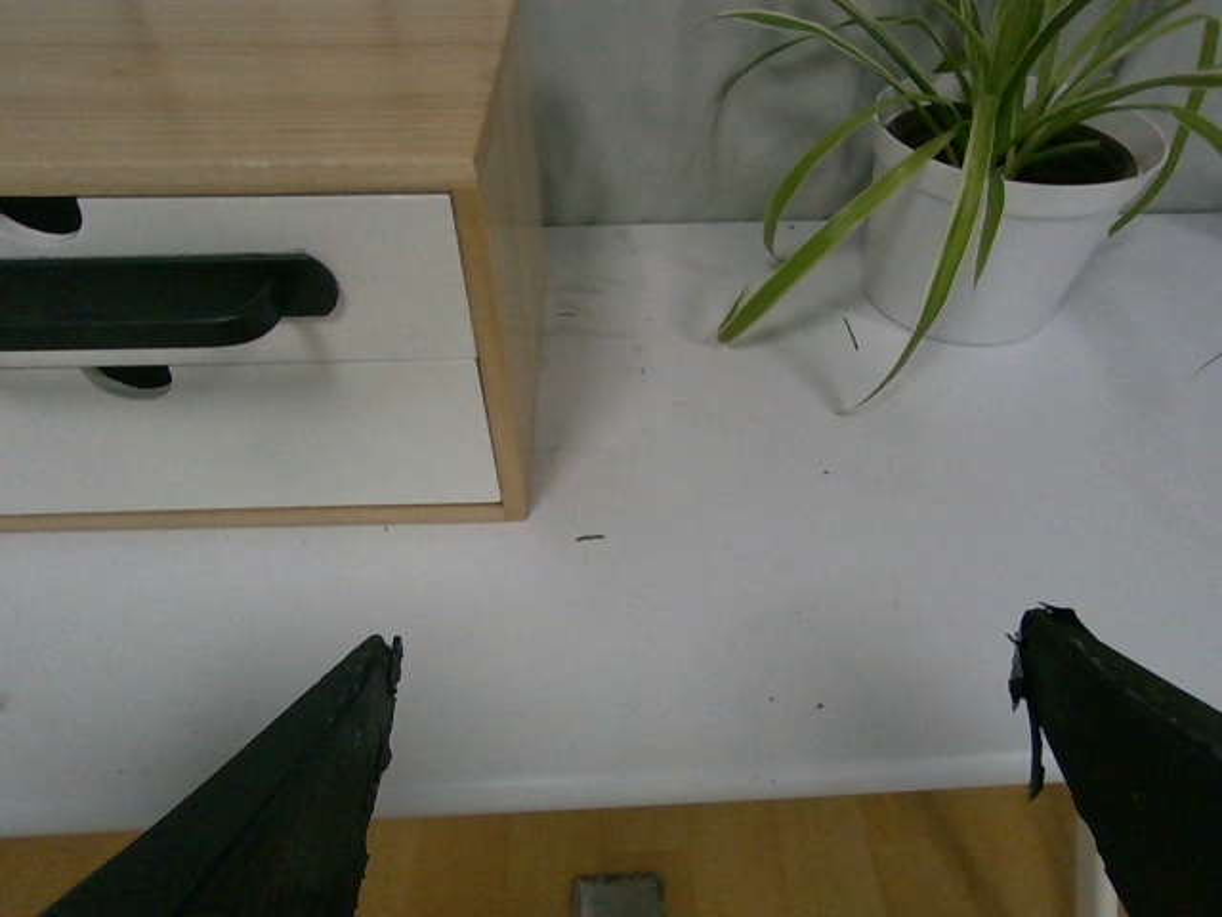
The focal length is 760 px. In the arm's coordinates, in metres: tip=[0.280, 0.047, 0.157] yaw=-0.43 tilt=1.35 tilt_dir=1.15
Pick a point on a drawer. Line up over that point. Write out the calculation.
Drawer: at (388, 247)
Going straight down, the gripper lands: below the image
Error right in the image ≈ -0.099 m
Error up in the image ≈ 0.220 m
Image right, in the arm's axes = (cos(yaw), sin(yaw)) = (cos(-0.43), sin(-0.43)) = (0.909, -0.417)
Image up, in the arm's axes = (-sin(yaw), cos(yaw)) = (0.417, 0.909)
Move = error right × image right + error up × image up = -0.099 × (0.909, -0.417) + 0.220 × (0.417, 0.909) = (0.002, 0.241) m
Goal = tip + move = (0.280, 0.047) + (0.002, 0.241) = (0.282, 0.288) m
Length of the move = √(0.002² + 0.241²) = 0.241 m
Lined up before the move (within 0.02 m)? 0.241 ≥ 0.02, so no
